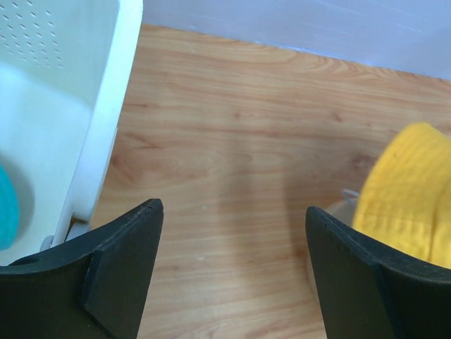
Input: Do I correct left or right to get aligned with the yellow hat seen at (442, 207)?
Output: right
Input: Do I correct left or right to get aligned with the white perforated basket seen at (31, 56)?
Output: left
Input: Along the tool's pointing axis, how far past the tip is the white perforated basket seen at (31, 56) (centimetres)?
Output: 13.9
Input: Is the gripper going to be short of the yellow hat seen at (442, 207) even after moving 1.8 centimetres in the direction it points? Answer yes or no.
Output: Yes.
